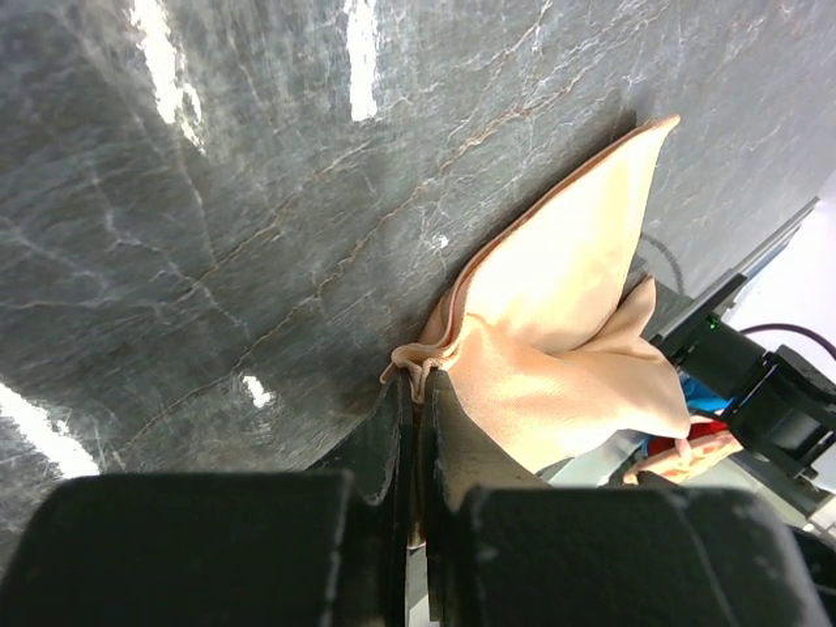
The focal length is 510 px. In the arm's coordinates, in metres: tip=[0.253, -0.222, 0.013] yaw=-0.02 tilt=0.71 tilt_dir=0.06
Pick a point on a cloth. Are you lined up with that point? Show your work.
Cloth: at (550, 365)
Spot straight below the gripper: (401, 361)
Offset right in the picture ≈ 0.053 m
Offset up in the picture ≈ -0.028 m
Picture right, in the arm's axes = (cos(yaw), sin(yaw)) = (cos(-0.02), sin(-0.02)) = (1.000, -0.020)
Picture up, in the arm's axes = (-sin(yaw), cos(yaw)) = (0.020, 1.000)
Move = offset right · picture right + offset up · picture up = 0.053 · (1.000, -0.020) + (-0.028) · (0.020, 1.000) = (0.052, -0.029) m
New position = tip + move = (0.253, -0.222) + (0.052, -0.029) = (0.305, -0.251) m
Distance to move = √(0.052² + (-0.029)²) = 0.060 m
Lined up (within 0.02 m)? 0.060 ≥ 0.02, so no
